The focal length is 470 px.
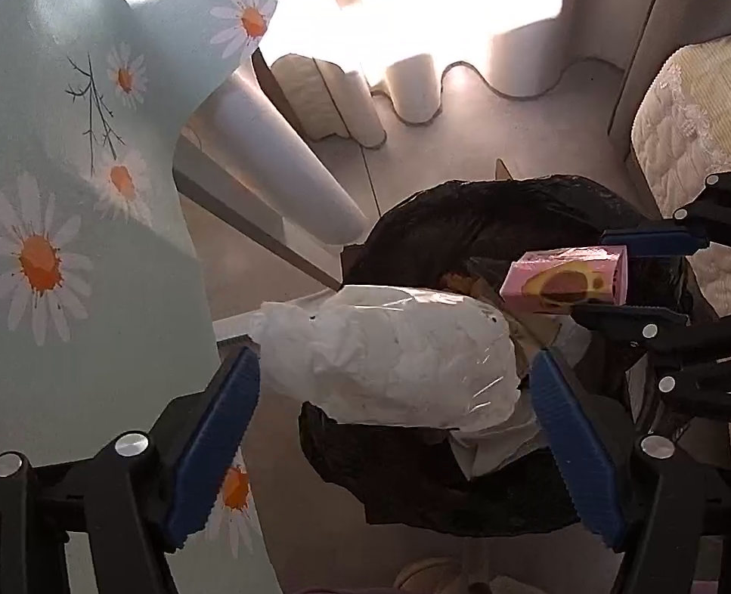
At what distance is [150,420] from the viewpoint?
16.5 cm

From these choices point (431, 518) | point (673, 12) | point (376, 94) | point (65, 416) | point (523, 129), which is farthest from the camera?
point (376, 94)

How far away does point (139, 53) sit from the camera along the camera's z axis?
22.1 centimetres

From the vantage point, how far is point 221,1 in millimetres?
236

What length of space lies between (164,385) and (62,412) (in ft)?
0.21

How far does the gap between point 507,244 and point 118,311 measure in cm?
30.9

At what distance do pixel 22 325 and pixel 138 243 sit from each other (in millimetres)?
84

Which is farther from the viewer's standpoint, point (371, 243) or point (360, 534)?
point (360, 534)

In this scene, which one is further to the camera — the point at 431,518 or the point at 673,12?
the point at 673,12

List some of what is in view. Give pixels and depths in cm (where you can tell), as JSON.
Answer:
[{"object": "pale green daisy cloth", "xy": [15, 211], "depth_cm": 11.7}, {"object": "quilted cushion", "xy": [696, 119], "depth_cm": 41.2}, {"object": "white leg", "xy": [281, 164], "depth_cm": 39.3}, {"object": "bin", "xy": [469, 497]}, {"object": "pink wrapper", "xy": [559, 283], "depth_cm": 21.1}]

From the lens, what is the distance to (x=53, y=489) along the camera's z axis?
2.77 inches

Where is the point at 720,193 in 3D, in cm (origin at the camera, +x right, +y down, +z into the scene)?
(17.6, -4.5, 17.8)

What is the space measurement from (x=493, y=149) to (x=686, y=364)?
29.12 inches

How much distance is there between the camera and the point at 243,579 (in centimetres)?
18.0

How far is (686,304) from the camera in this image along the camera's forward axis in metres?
0.26

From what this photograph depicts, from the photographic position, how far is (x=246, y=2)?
25.1 centimetres

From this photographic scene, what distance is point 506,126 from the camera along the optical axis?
82.5 cm

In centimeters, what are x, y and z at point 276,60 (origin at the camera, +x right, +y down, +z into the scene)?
(-14.9, -37.6, 67.1)
